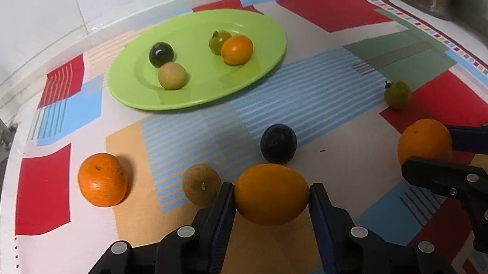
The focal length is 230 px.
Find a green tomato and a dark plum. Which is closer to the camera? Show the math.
Green tomato: at (397, 94), depth: about 18.7 cm
Dark plum: at (278, 144), depth: about 15.2 cm
Compare the depths: 15.2 < 18.7
Closer to the camera: dark plum
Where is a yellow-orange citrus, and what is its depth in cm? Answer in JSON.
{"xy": [271, 206], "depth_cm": 9.9}
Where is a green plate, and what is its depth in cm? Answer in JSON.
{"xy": [267, 51], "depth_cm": 23.6}
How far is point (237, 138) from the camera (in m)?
0.18
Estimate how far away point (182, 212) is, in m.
0.14
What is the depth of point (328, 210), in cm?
9.1
